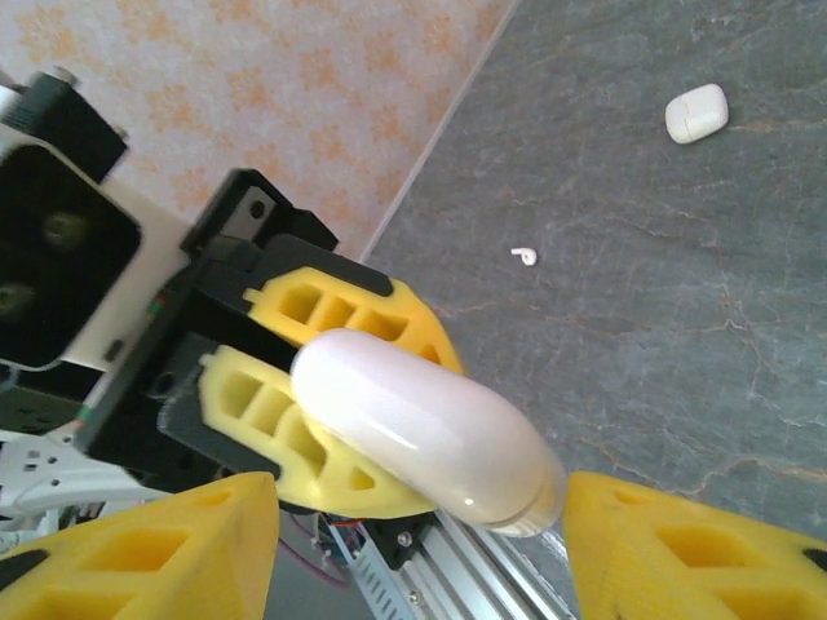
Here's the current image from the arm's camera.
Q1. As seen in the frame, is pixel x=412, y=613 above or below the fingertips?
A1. below

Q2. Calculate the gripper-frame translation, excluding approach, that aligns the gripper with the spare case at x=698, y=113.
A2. 229 mm right, 35 mm up

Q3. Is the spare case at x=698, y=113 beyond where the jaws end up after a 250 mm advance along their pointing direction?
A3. yes

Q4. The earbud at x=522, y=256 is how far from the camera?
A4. about 510 mm

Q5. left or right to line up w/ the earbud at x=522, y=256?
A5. right

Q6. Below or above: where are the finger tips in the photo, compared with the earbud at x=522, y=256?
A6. below

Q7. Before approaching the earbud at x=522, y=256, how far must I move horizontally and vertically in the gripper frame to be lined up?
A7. 104 mm right, 106 mm down

